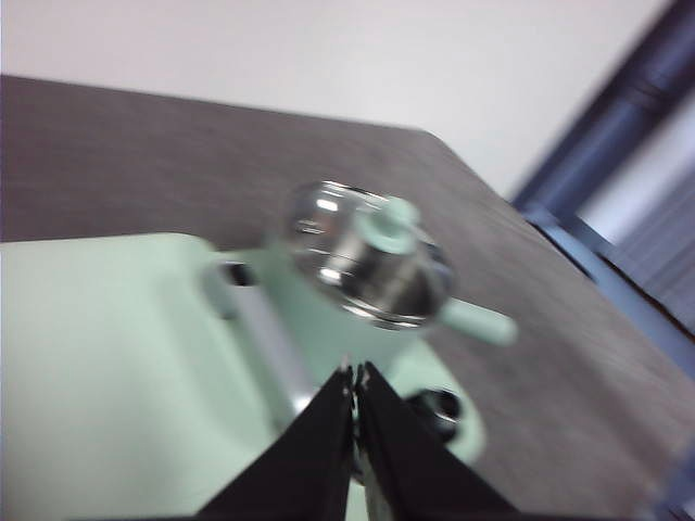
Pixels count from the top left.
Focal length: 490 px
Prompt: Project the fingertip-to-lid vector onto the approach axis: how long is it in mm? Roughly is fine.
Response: Around 261 millimetres forward.

